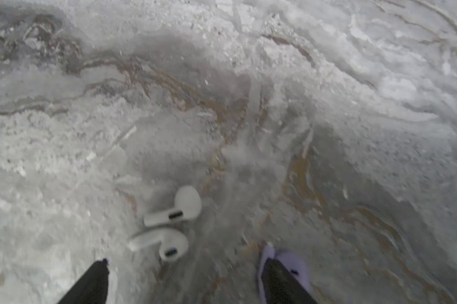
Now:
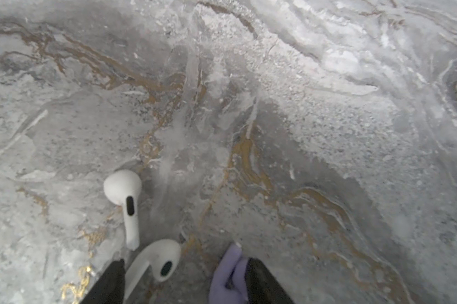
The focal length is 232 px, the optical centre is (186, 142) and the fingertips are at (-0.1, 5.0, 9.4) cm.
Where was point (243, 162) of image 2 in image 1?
[299, 179]
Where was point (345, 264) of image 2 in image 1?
[397, 282]
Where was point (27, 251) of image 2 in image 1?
[120, 239]
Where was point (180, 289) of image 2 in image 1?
[241, 285]
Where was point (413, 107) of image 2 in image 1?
out of view
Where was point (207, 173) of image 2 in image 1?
[266, 187]
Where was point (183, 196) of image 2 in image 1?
[245, 205]
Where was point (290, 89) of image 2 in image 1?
[346, 114]
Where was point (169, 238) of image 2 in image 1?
[232, 240]
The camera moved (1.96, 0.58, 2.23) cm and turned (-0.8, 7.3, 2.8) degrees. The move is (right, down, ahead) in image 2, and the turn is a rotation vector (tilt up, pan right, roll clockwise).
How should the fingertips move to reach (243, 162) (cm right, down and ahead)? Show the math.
Match in image 1: (299, 179)
Lens distortion: small
Corrected for the turn = (299, 179) rotated by (0.8, -7.3, -2.8) degrees = (266, 169)
Parallax in x = 266 - 243 = 23 px
Pixels from centre = 266 - 186 = 80 px
Depth = (focal length * move right - pixels from centre * move ahead) / parallax = (232 * 1.96 - 80 * 2.23) / 23 = (454.72 - 178.4) / 23 = 276.32 / 23 = 12.0 cm
Right of the camera = (x - centre x) * depth / focal length = (243 - 186) * 12.0 / 232 = 2.9 cm
Down from the camera = (y - centre y) * depth / focal length = (162 - 142) * 12.0 / 232 = 1.0 cm
From the fingertips = (right, down, depth) - fingertips = (2.9, 1.0, 12.0) - (-0.1, 5.0, 9.4) = (3.0, -4.0, 2.6) cm
Would closing now pinch that exact spot? no
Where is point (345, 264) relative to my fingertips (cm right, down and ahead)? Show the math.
Match in image 1: (397, 282)
Lens distortion: small
Corrected for the turn = (397, 282) rotated by (0.8, -7.3, -2.8) degrees = (353, 256)
Parallax in x = 353 - 345 = 8 px, too small to triangulate
Depth: about 11.7 cm
Right of the camera: about 8.1 cm
Down from the camera: about 5.8 cm
From the fingertips = (right, down, depth) - fingertips = (8.1, 5.8, 11.7) - (-0.1, 5.0, 9.4) = (8.2, 0.8, 2.3) cm
Would closing now pinch that exact spot? no
